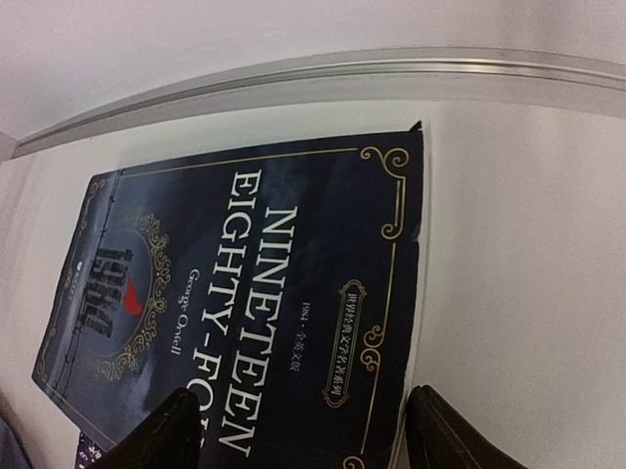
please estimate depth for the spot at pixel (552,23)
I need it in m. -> Estimated at 0.108 m.
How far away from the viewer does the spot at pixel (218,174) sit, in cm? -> Depth: 14.4 cm.
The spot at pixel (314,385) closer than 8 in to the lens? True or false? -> true
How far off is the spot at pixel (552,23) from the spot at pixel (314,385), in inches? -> The distance is about 7.3 in.
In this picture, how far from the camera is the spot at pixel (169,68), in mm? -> 227 mm or so.
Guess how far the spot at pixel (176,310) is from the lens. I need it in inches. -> Looks like 5.0 in.
